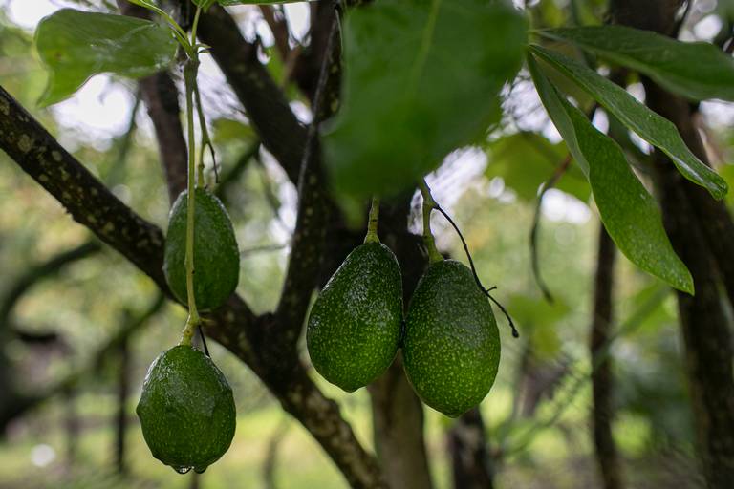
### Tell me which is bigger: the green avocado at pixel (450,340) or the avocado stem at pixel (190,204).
The avocado stem

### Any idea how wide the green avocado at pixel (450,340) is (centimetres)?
Approx. 6.1 cm

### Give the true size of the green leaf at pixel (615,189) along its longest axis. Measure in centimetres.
Approx. 18.0 cm

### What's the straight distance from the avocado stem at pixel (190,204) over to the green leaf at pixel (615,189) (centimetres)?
Approx. 27.4 cm

